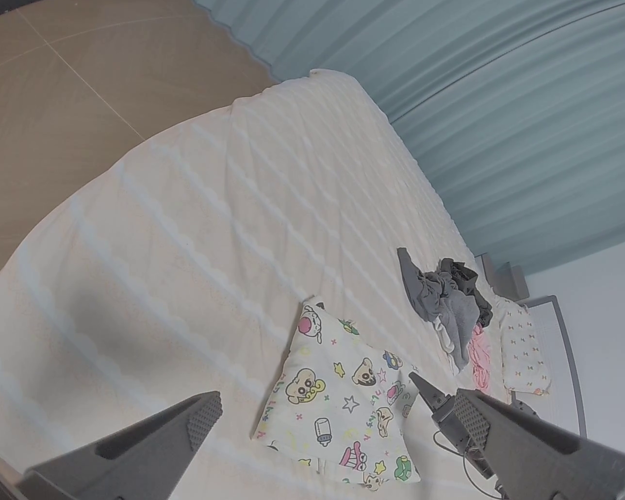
Which sits in front relative to the camera, the surface at (431, 343) or the surface at (300, 286)? The surface at (300, 286)
Give me the depth of the surface at (271, 258). Use mm. 368 millimetres
From this vantage point, how far off is the surface at (362, 59), in mm? 1205 millimetres
From where the camera stands, is the surface at (188, 413) or the surface at (503, 207) closer? The surface at (188, 413)
